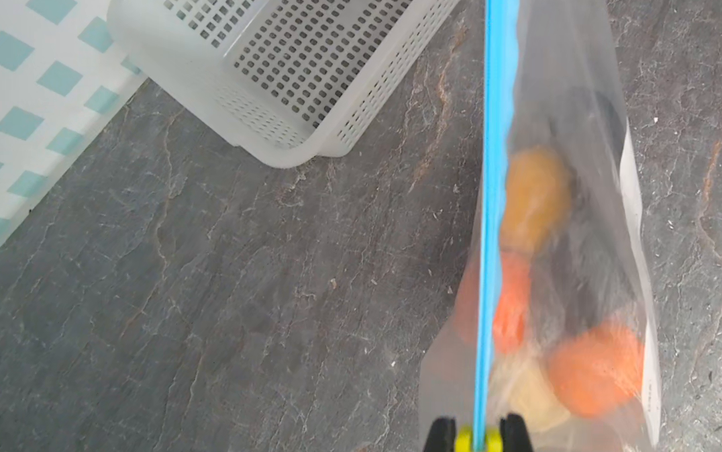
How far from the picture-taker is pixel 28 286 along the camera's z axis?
22.99 inches

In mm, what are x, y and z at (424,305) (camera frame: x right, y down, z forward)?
(61, 66, 410)

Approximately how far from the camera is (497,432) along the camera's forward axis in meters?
0.091

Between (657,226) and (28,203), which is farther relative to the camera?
(28,203)

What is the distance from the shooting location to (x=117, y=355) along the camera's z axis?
1.718 ft

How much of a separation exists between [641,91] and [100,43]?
0.586m

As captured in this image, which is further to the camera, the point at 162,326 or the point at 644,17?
the point at 162,326

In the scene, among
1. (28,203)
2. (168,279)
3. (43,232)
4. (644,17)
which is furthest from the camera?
(28,203)

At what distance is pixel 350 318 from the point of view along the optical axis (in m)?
0.436

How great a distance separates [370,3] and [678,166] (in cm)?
35.2

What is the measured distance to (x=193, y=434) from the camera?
0.475 metres

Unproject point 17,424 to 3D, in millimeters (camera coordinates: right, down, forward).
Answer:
(-318, 176, 551)

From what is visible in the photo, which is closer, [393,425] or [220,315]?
[393,425]

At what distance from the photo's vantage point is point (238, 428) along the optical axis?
0.458 m

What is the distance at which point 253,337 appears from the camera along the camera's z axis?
0.470 metres

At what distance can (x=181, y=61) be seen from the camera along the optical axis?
48.0 centimetres

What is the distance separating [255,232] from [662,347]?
0.389 metres

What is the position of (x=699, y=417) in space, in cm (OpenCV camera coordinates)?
(26.0, 14.0, 30.7)

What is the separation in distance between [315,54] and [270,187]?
0.142 metres

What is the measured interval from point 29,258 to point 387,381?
423 millimetres

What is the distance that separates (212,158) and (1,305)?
265mm

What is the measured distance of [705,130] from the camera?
1.102ft

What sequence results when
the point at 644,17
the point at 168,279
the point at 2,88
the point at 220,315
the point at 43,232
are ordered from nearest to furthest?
the point at 644,17 → the point at 220,315 → the point at 168,279 → the point at 2,88 → the point at 43,232
